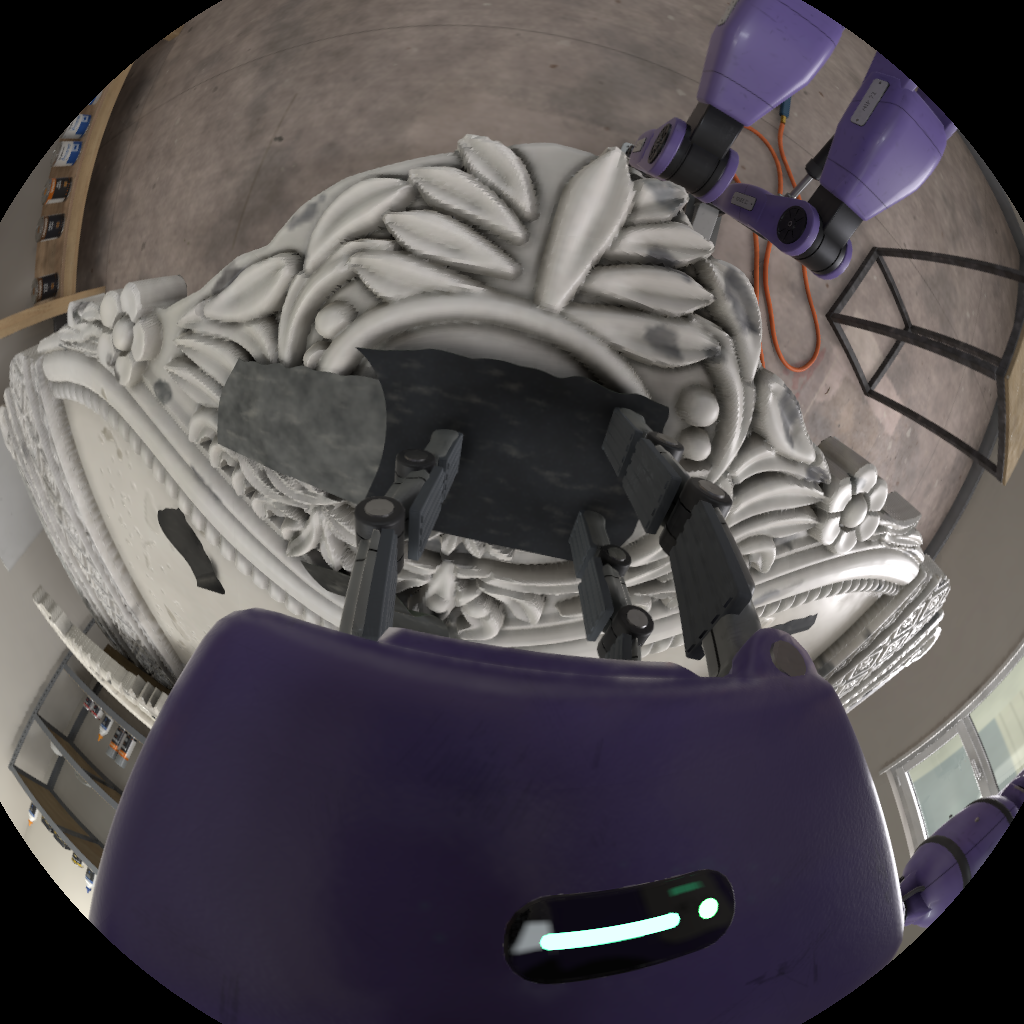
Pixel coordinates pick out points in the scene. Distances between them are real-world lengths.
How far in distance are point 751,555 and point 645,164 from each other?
1.616 ft

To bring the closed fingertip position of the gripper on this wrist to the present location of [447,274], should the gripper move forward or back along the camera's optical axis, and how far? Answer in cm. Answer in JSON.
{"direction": "back", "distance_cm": 2.5}

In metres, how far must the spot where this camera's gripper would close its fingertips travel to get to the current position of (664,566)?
0.115

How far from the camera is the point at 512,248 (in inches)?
4.76

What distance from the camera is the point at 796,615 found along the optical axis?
0.861 feet

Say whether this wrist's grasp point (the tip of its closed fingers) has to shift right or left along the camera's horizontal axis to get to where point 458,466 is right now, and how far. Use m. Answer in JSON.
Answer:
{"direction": "left", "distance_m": 0.031}

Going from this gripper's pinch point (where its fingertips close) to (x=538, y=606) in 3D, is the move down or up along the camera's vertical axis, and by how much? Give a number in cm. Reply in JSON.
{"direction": "down", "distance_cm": 7.2}

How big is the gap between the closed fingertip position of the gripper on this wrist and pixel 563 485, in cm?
3.2

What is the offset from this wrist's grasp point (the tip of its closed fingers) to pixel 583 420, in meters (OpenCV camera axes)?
(0.026, -0.030, 0.006)

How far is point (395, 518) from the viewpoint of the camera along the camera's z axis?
0.306 feet

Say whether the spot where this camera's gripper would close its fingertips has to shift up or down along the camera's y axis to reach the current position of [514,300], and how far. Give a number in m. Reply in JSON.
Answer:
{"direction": "up", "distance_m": 0.076}

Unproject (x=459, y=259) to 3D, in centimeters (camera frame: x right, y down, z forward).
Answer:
(-2.1, -10.3, 11.8)

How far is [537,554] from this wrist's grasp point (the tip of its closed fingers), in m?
0.073

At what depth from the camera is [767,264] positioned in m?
0.597

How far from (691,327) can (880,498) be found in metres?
0.211

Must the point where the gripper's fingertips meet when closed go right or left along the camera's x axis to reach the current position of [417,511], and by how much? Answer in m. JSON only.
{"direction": "left", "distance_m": 0.033}

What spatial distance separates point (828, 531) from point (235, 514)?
0.415 m

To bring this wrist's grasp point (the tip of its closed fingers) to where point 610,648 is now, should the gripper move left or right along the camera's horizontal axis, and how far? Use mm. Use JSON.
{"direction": "right", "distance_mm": 29}

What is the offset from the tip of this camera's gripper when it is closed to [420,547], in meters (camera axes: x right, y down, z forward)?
(-0.035, 0.022, -0.037)

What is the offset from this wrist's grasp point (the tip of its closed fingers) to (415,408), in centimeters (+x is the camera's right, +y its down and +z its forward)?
(-5.0, -3.6, 0.6)
